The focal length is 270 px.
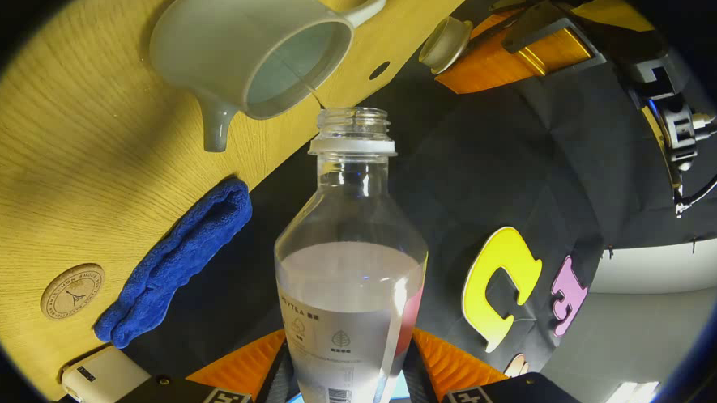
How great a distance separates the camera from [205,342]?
1.040 ft

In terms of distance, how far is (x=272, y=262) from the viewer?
15.08 inches

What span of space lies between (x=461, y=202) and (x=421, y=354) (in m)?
0.465

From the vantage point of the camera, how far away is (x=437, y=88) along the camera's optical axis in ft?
1.697

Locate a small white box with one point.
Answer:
(100,376)

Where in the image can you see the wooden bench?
(69, 156)

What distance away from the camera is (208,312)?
334mm

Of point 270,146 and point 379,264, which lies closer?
point 379,264

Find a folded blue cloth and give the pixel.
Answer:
(181, 260)

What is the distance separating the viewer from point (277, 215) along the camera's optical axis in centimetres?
40.5

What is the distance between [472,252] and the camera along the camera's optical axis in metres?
0.494

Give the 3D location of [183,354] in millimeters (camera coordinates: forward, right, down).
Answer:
(297, -315, 306)

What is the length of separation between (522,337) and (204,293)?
0.859 meters

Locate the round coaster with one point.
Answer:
(72, 290)

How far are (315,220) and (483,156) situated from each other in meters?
0.575

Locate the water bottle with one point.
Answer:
(350, 269)

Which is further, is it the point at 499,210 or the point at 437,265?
the point at 499,210

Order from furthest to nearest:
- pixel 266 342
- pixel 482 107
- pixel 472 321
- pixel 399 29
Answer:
1. pixel 482 107
2. pixel 472 321
3. pixel 399 29
4. pixel 266 342

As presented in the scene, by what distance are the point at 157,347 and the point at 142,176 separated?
1.282 ft

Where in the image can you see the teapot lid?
(445, 41)

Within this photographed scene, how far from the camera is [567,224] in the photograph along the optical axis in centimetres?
60.6

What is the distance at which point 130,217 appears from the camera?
0.614 feet

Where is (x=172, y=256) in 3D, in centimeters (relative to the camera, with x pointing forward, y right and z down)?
(27.7, -25.6, 8.2)
